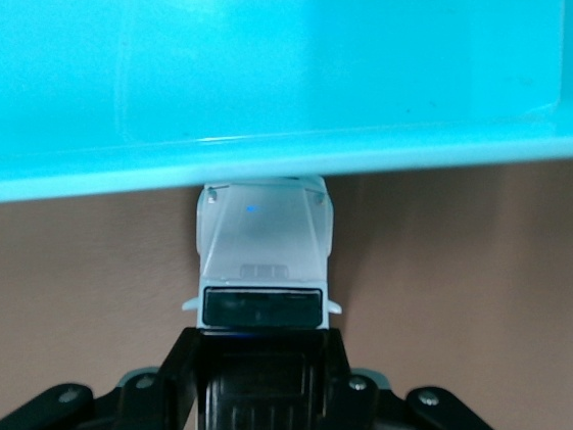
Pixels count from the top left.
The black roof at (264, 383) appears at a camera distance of 13.7 centimeters.
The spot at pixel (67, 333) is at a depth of 19.5 centimeters.
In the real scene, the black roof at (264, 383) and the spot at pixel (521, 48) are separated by 18.3 centimeters, point to point.
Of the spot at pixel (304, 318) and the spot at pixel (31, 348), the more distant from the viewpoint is the spot at pixel (31, 348).
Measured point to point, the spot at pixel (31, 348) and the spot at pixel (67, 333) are 2.0 centimeters apart.
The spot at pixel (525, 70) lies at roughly 18.0 centimeters from the camera.
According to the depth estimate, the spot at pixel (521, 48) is 17.9 centimeters from the camera.
